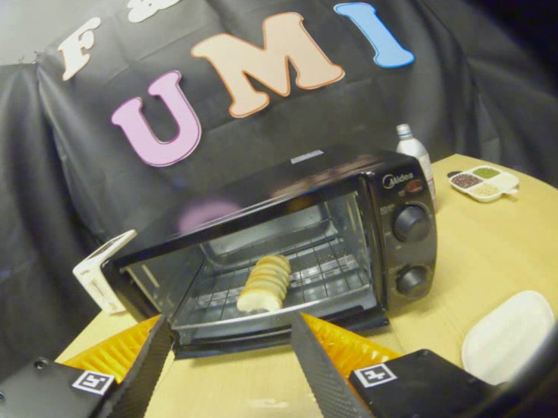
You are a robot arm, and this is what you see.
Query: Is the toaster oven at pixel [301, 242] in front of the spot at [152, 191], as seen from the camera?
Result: Yep.
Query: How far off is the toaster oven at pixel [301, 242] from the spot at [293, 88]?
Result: Just about 0.491 meters.
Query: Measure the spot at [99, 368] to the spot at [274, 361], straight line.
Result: 0.244 meters or so.
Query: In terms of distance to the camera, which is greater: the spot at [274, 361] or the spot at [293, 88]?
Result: The spot at [293, 88] is further away.
